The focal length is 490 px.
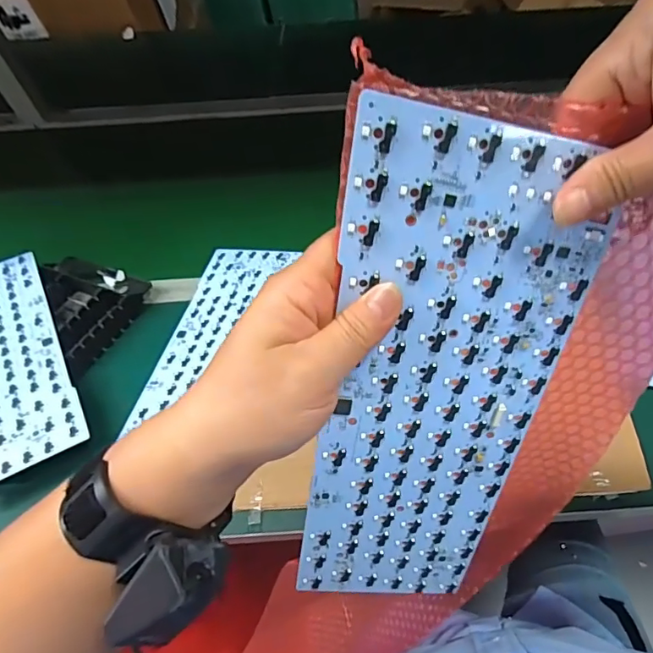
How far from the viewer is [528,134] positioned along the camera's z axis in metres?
0.197

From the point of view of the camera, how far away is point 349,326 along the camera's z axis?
22.0cm

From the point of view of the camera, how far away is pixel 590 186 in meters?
0.190

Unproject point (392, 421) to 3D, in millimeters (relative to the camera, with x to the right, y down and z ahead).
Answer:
(38, 54, 265)

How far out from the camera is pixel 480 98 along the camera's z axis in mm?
194

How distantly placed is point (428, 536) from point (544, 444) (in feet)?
0.326

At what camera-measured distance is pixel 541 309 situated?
0.230 metres

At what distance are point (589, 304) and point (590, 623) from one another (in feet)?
1.564

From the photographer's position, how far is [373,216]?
0.215 metres

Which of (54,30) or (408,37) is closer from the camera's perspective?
(54,30)

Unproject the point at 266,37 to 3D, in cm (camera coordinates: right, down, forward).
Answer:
(-10.5, -58.9, 113.3)

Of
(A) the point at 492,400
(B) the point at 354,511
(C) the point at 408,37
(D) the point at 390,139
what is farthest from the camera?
(C) the point at 408,37

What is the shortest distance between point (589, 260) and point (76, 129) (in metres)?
1.035

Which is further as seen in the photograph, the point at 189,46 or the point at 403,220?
the point at 189,46

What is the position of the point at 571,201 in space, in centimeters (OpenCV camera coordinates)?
(10.1, -5.1, 19.3)

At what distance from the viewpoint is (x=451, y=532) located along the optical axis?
1.002ft

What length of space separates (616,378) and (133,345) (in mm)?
546

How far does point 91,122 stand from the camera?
103.9cm

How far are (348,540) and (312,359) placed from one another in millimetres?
162

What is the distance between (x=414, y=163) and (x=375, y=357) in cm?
9.2

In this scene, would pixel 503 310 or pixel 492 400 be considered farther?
pixel 492 400

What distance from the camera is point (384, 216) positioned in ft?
0.706

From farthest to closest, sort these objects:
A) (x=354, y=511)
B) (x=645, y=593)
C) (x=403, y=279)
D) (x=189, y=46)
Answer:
(x=189, y=46), (x=645, y=593), (x=354, y=511), (x=403, y=279)
